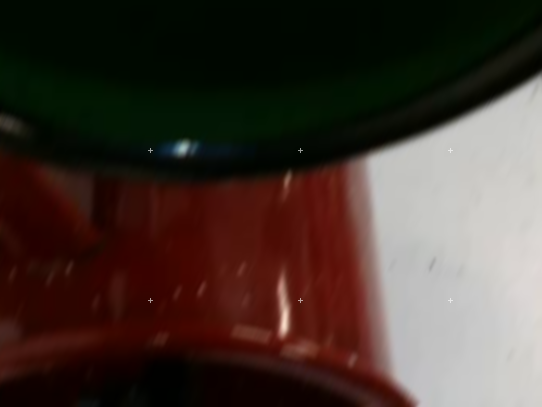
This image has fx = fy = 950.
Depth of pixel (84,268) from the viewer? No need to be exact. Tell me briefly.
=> The range from the camera to pixel (84,268) is 16 centimeters.
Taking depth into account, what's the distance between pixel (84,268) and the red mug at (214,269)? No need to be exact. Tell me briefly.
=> The real-world distance between pixel (84,268) and the red mug at (214,269) is approximately 2 centimeters.
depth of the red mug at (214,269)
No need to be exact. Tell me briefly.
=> The camera sees the red mug at (214,269) at a depth of 16 centimeters.
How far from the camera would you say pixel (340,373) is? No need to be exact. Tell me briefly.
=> The z-distance from the camera to pixel (340,373) is 16 centimeters.
